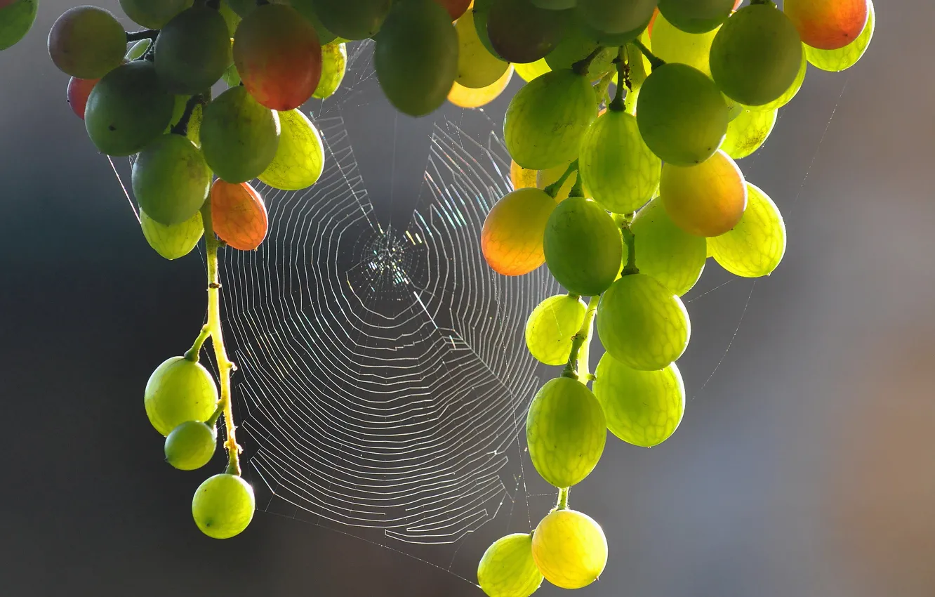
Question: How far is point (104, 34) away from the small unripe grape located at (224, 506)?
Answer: About 8.3 cm

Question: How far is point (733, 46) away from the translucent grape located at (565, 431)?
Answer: About 6.3 cm

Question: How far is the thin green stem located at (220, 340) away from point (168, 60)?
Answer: About 5.3 cm

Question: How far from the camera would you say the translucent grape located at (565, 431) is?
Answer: About 14.4 cm

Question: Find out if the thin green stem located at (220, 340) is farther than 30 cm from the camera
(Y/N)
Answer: N

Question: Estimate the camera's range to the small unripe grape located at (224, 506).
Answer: About 16.6 cm

